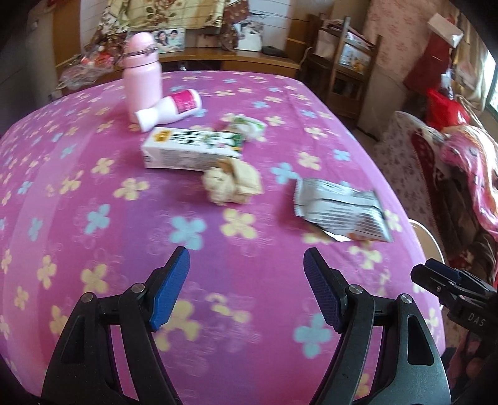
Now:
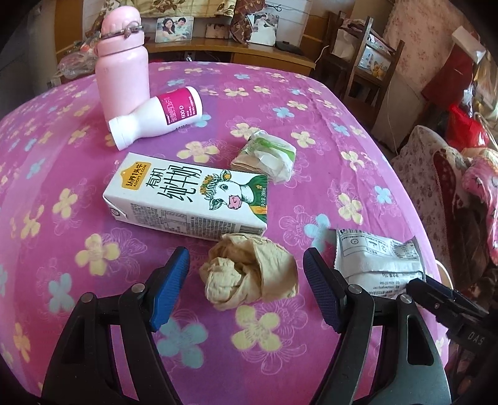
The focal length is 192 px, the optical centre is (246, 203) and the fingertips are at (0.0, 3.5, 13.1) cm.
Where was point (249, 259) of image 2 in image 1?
[229, 167]
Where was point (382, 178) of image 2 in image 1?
[342, 145]
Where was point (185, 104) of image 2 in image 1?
[189, 101]
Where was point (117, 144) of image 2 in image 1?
[142, 127]
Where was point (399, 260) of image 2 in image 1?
[353, 197]
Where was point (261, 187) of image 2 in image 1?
[238, 139]
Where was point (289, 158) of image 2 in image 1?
[258, 126]
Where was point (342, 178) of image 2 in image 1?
[304, 143]
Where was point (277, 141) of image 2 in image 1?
[251, 119]
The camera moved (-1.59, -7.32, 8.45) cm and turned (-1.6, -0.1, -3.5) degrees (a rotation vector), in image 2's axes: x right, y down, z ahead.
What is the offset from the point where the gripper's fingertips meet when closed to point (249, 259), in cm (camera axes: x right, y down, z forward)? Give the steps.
Same point in image 1: (229, 167)
Lens distortion: small
Without the rotation = (229, 167) rotated by (1.6, 0.1, 3.5) degrees = (232, 160)
Parallax in y = 160 − 259 = -99 px
Pixels from centre = 160 − 203 = -43 px
Depth = (focal length × move down − pixels from centre × move ahead) ÷ parallax = (192 × (-7.32) − (-43) × 8.45) ÷ (-99) = (-1405.44 − (-363.35)) ÷ (-99) = -1042.09 ÷ (-99) = 10.5 cm
Right of the camera = (x − centre x) × depth ÷ focal length = (249 − 246) × 10.5 ÷ 192 = 0.2 cm
Down from the camera = (y − centre y) × depth ÷ focal length = (259 − 203) × 10.5 ÷ 192 = 3.1 cm
From the fingertips = (right, down, depth) − fingertips = (0.2, 3.1, 10.5) − (0.0, 3.5, 13.1) = (0.2, -0.4, -2.6) cm
Between the fingers? yes
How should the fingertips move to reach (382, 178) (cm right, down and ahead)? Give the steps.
Same point in image 1: (342, 145)
Lens distortion: too large to triangulate
Depth by eye ≈ 24.4 cm
Right of the camera ≈ 21.2 cm
Down from the camera ≈ -3.9 cm
From the fingertips = (right, down, depth) − fingertips = (21.2, -3.9, 24.4) − (0.0, 3.5, 13.1) = (21.2, -7.4, 11.3) cm
Between the fingers? no
